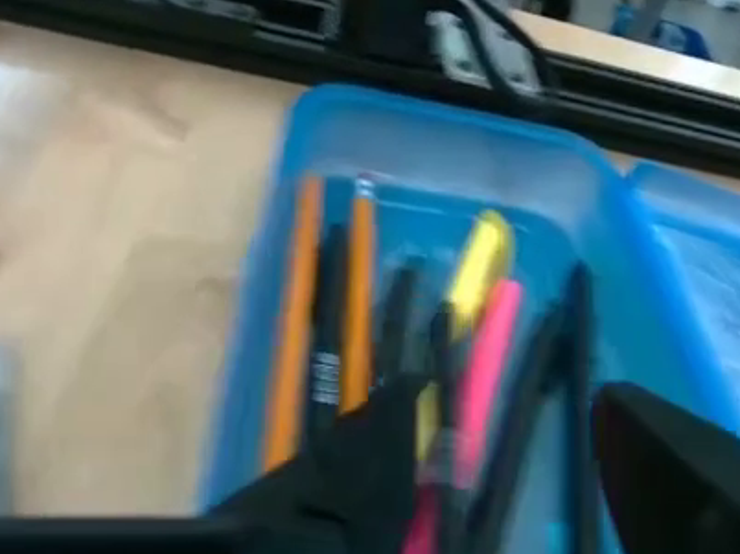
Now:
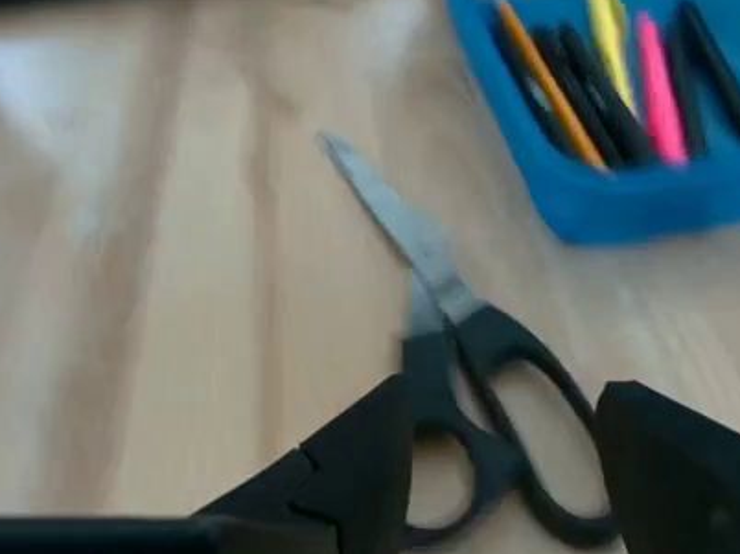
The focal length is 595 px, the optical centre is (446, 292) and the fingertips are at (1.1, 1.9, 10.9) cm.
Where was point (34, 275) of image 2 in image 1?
out of view
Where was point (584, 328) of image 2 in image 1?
out of view
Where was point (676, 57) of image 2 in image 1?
[535, 361]
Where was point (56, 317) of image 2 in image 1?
out of view
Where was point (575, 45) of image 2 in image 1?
[412, 300]
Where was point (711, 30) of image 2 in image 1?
[595, 318]
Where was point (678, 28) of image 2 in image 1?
[558, 310]
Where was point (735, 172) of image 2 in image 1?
out of view
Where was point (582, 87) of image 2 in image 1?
[393, 360]
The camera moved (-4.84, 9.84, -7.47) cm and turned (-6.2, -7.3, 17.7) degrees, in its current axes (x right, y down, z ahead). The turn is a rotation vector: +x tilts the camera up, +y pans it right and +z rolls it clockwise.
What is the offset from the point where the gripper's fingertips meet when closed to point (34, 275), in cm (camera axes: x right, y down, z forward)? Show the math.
Match in image 1: out of view, so can't triangulate
Estimated depth: about 21.9 cm
Right of the camera: about -15.4 cm
Down from the camera: about -0.6 cm
Offset = (right, down, depth) - fingertips = (-15.4, -0.6, 21.9) - (1.1, 1.9, 10.9) = (-16.5, -2.5, 11.0) cm
Between the fingers? no
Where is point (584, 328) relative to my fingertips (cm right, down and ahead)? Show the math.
Match in image 1: out of view, so can't triangulate
Estimated depth: about 19.3 cm
Right of the camera = (x - centre x) * depth / focal length = (584 - 446) * 19.3 / 595 = 4.5 cm
Down from the camera = (y - centre y) * depth / focal length = (328 - 292) * 19.3 / 595 = 1.2 cm
Offset = (right, down, depth) - fingertips = (4.5, 1.2, 19.3) - (1.1, 1.9, 10.9) = (3.4, -0.7, 8.4) cm
Between the fingers? no
